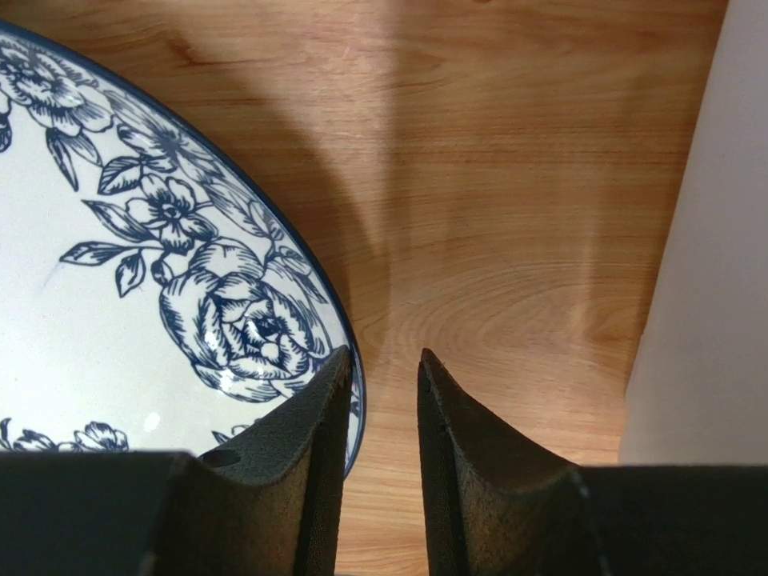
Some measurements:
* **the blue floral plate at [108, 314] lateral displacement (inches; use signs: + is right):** -3
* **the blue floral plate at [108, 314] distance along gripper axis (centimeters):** 2
